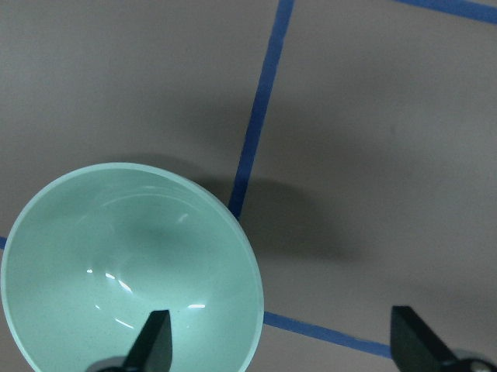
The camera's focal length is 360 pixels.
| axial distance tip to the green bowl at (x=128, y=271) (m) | 0.094 |
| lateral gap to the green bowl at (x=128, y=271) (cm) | left by 10.0 |
